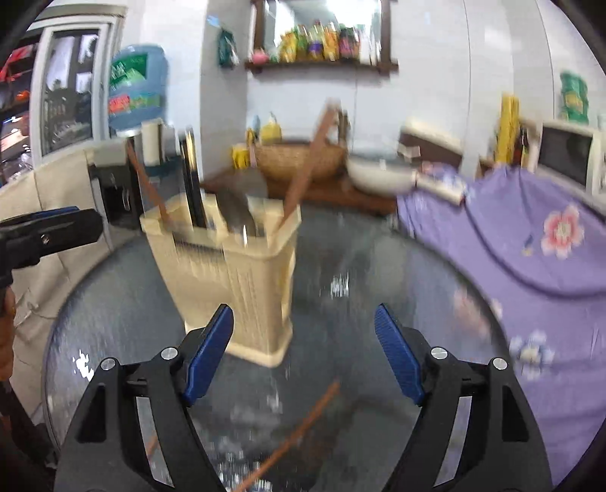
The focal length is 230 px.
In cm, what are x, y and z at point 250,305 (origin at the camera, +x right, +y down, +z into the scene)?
(-4.4, 5.2, 18.8)

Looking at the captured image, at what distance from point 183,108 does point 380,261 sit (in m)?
0.985

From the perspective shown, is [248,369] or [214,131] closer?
[248,369]

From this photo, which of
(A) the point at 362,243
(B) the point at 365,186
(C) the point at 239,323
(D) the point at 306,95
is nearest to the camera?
(C) the point at 239,323

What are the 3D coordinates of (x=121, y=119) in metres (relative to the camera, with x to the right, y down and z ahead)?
(-0.751, -0.517, 0.641)

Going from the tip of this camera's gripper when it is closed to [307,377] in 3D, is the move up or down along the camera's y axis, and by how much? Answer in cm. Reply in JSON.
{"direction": "down", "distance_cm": 10.7}

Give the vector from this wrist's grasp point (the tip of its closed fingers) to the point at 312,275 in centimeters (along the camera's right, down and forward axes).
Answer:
(1.4, 1.5, 25.3)

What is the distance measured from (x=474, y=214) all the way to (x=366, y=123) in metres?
0.707

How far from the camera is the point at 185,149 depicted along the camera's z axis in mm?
210

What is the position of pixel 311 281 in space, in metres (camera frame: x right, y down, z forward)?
(0.013, 0.059, 0.369)

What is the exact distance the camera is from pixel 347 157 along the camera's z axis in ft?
2.643

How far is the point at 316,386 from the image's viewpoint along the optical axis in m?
0.212

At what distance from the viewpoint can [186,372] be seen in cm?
6.2

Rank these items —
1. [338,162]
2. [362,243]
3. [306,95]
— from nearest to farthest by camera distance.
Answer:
[362,243]
[338,162]
[306,95]

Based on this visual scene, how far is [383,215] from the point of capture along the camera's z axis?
0.762 m

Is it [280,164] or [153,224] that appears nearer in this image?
[153,224]

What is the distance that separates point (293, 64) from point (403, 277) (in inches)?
43.44

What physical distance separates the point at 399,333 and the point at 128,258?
510mm

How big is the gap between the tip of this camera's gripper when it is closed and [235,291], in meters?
0.077

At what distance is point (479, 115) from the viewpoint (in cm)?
79.3

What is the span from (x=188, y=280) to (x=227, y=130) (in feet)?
3.435

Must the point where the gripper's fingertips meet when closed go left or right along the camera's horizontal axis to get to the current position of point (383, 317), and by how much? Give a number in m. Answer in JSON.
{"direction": "right", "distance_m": 0.036}

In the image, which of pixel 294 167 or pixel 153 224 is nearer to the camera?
pixel 153 224

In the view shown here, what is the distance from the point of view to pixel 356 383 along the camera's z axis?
214mm

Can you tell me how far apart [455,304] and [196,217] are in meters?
0.396

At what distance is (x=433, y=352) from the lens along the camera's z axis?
0.067 meters

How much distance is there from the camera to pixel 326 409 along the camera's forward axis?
0.617 ft
